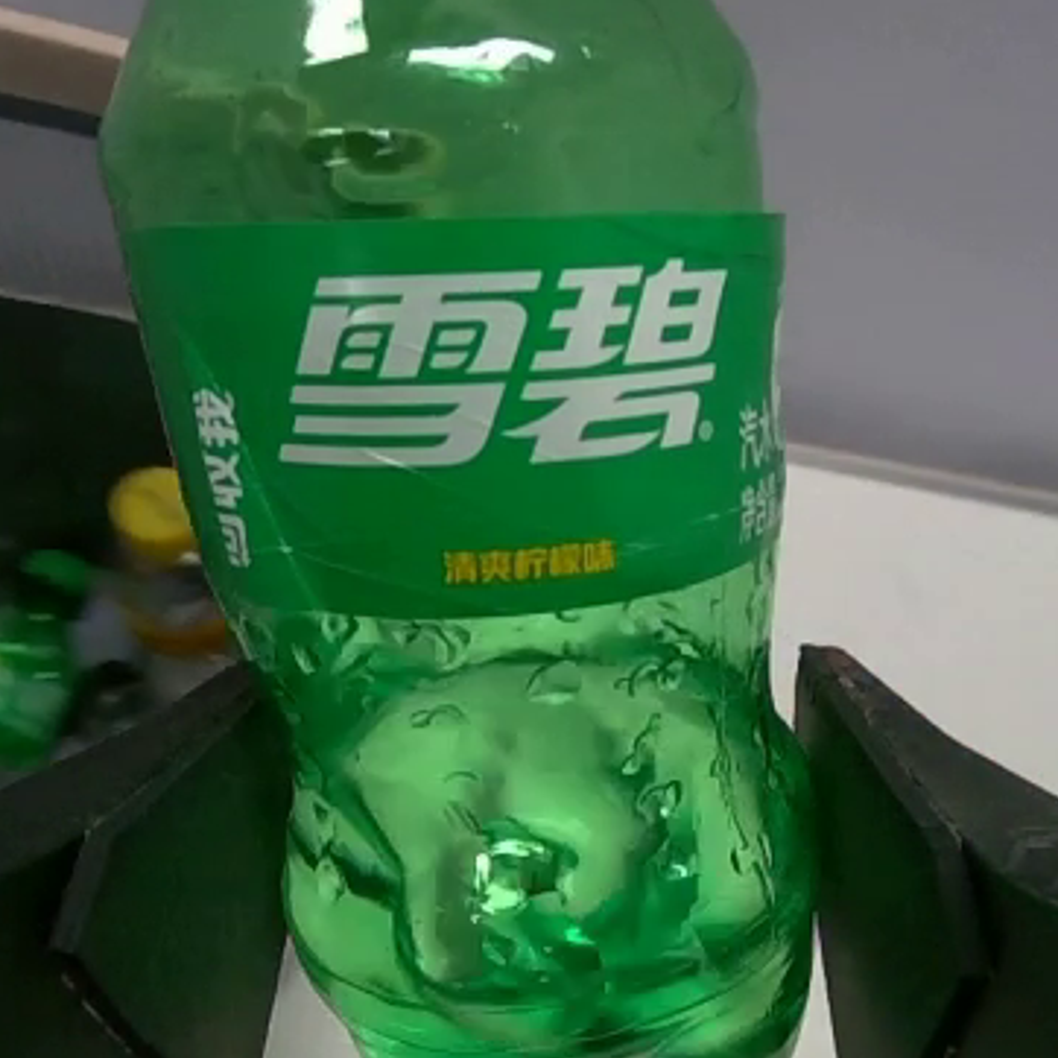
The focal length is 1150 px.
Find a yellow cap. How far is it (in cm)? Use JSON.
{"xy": [150, 524], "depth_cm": 41.3}
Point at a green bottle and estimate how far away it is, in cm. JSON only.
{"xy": [451, 235], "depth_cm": 9.1}
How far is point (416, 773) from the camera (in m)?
0.106
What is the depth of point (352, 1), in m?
0.093
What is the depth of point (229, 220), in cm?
9.6
